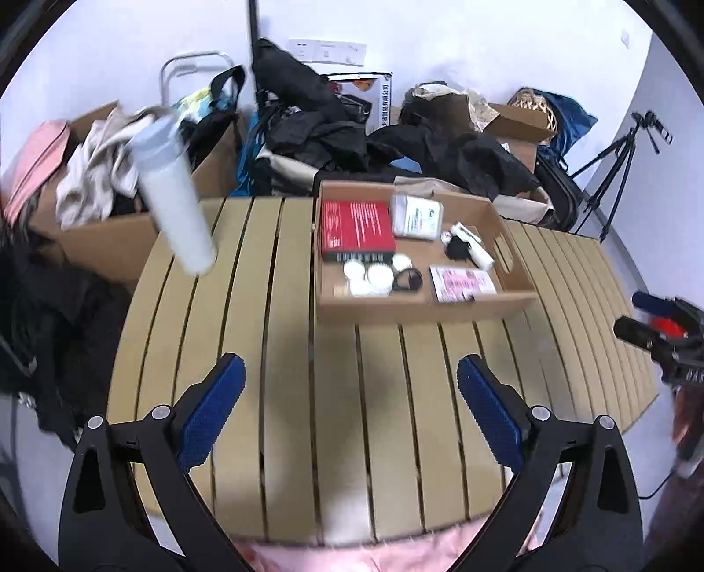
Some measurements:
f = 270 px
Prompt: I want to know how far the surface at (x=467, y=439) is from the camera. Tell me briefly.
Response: The z-distance from the camera to the surface at (x=467, y=439) is 271 mm.

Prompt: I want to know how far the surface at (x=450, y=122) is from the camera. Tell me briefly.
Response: The z-distance from the camera to the surface at (x=450, y=122) is 633 mm.

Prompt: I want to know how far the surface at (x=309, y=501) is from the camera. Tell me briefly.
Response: The z-distance from the camera to the surface at (x=309, y=501) is 217 mm.

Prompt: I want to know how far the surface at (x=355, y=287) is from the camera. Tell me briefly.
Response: The z-distance from the camera to the surface at (x=355, y=287) is 368 mm.

